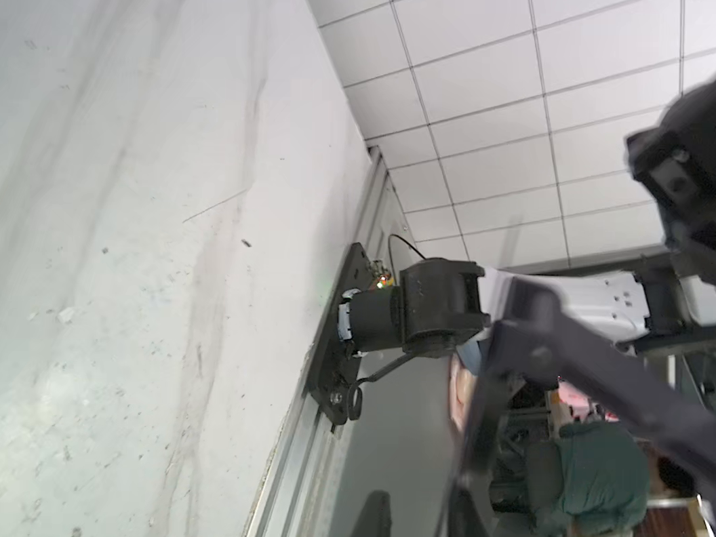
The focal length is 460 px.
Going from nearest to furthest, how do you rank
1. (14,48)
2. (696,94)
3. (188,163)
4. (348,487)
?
(696,94)
(14,48)
(188,163)
(348,487)

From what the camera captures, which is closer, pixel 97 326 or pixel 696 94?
pixel 696 94

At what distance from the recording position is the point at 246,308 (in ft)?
1.202

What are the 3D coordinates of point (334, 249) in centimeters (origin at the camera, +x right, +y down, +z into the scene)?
(-2.2, -2.0, 52.0)

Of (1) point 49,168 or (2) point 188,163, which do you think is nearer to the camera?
(1) point 49,168

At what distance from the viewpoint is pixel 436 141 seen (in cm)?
66.6

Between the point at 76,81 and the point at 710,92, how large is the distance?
0.302 meters

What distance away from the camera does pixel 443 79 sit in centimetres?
60.8

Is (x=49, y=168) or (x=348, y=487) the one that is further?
(x=348, y=487)

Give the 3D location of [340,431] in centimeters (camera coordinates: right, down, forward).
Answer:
(-1.4, 15.1, 46.5)

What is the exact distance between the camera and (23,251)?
0.226 m

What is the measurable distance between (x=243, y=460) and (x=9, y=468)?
0.152m

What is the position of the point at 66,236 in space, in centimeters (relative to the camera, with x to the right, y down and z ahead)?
(-14.5, -1.6, 24.6)

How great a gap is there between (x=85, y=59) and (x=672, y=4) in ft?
1.959

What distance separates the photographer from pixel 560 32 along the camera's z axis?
53.7 cm

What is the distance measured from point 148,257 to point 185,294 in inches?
1.35

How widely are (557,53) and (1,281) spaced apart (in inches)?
23.31

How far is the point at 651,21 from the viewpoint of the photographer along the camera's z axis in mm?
508

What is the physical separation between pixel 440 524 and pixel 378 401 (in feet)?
0.832

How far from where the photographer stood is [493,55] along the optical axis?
0.574 m

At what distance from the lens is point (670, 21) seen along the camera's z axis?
19.84 inches

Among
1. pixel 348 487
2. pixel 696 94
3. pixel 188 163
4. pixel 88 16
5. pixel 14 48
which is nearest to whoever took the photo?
pixel 696 94

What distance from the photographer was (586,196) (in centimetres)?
66.4
